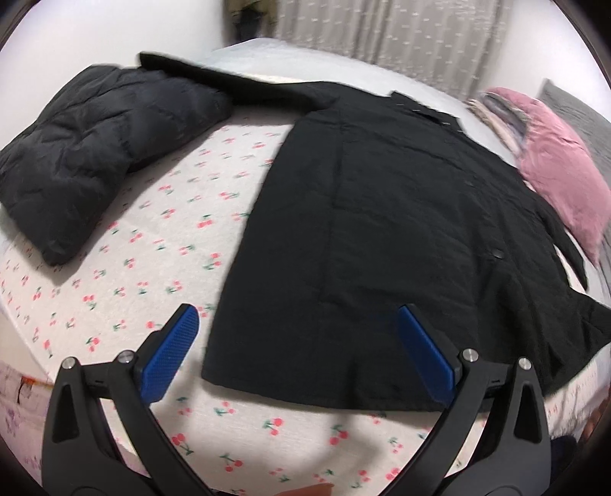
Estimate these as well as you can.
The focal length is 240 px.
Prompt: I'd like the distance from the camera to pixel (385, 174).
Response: 26.3 cm

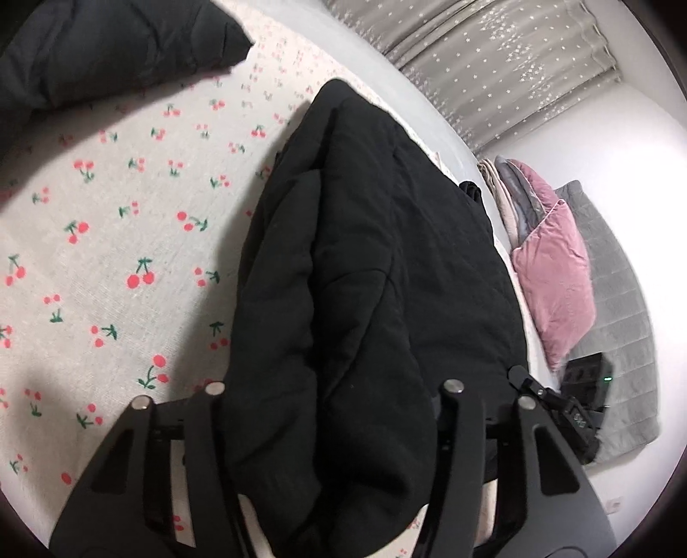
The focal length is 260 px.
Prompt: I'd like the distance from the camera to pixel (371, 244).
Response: 11.2 cm

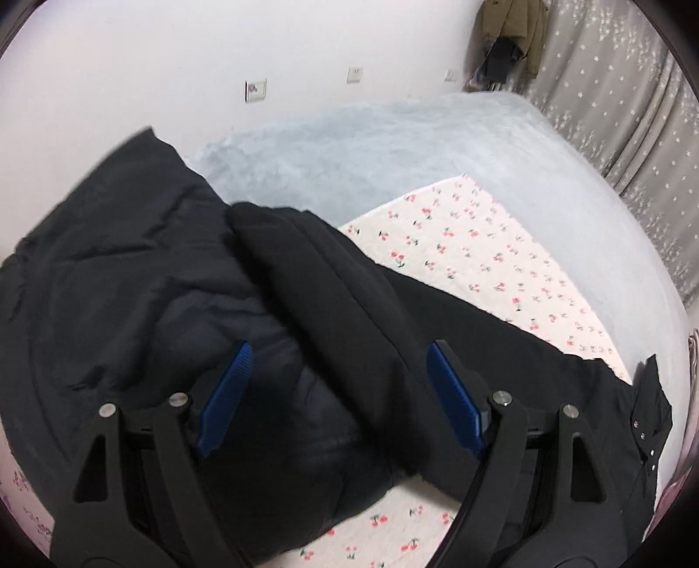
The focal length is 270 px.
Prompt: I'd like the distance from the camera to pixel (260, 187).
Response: 30.1 cm

